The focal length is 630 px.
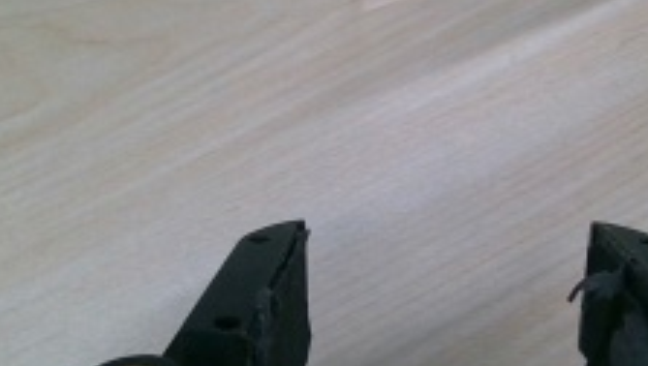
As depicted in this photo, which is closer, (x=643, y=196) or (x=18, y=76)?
(x=643, y=196)

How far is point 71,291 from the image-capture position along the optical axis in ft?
0.448

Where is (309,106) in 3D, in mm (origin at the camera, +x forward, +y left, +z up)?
(157, 3, 18)

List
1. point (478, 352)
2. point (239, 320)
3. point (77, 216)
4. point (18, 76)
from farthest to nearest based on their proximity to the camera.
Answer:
1. point (18, 76)
2. point (77, 216)
3. point (478, 352)
4. point (239, 320)

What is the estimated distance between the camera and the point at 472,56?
161mm

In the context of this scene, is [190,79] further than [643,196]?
Yes

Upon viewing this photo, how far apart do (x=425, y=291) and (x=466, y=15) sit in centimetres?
7.9

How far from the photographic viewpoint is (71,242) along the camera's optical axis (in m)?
0.142

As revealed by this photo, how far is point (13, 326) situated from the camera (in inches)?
5.25

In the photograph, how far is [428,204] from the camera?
0.462 ft

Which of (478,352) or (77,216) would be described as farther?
(77,216)

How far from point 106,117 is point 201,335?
10.0 cm

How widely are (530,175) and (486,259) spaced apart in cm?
2.4

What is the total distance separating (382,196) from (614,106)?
2.49 inches

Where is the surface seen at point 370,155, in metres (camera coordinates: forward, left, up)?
(0.148, -0.011, 0.006)

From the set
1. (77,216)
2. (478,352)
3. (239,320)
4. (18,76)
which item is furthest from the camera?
(18,76)

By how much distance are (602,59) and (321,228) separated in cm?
8.5

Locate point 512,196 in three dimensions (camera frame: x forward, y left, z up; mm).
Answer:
(140, -43, -3)

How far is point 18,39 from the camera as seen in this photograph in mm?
173

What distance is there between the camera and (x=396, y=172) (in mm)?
146

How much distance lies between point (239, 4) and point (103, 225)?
6.9 cm

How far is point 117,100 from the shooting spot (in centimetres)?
16.1

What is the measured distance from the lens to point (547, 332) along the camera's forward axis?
0.124 m
